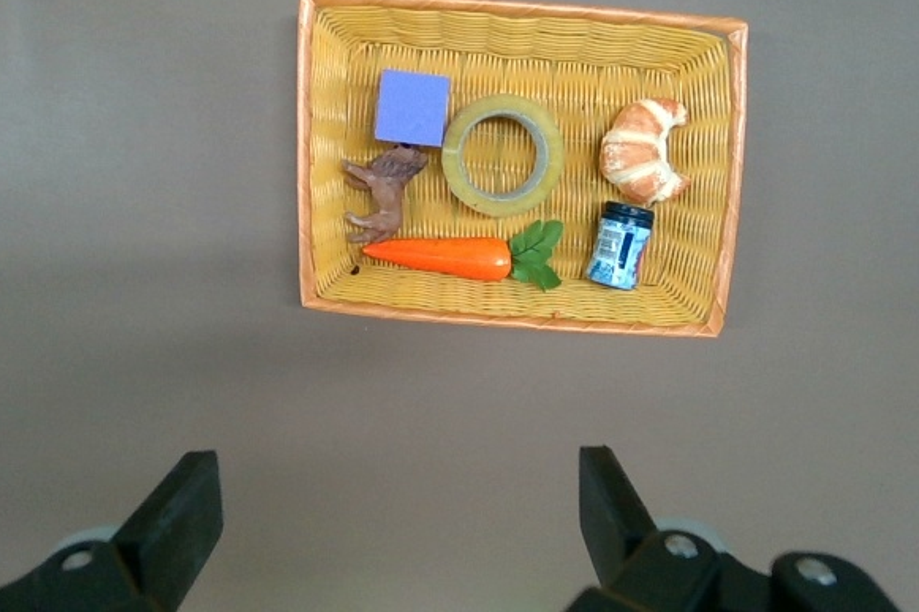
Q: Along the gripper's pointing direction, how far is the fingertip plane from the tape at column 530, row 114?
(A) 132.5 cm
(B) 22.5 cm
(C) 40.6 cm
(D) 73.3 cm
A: (C) 40.6 cm
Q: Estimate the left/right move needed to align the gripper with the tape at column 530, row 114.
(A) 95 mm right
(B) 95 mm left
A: (A) 95 mm right
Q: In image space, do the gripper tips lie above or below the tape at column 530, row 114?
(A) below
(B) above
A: (A) below
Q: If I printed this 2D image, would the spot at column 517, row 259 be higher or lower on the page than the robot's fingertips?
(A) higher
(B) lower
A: (A) higher
